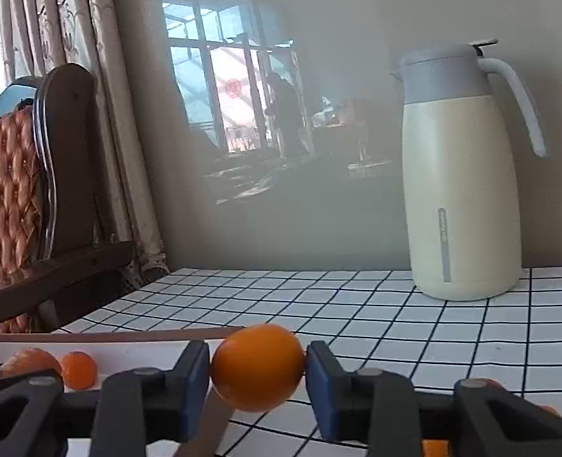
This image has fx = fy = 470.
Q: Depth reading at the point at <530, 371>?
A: ~33.1 cm
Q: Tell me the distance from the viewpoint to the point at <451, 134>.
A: ~46.2 cm
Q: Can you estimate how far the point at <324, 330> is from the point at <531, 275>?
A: ~26.3 cm
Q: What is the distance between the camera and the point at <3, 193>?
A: ~78.4 cm
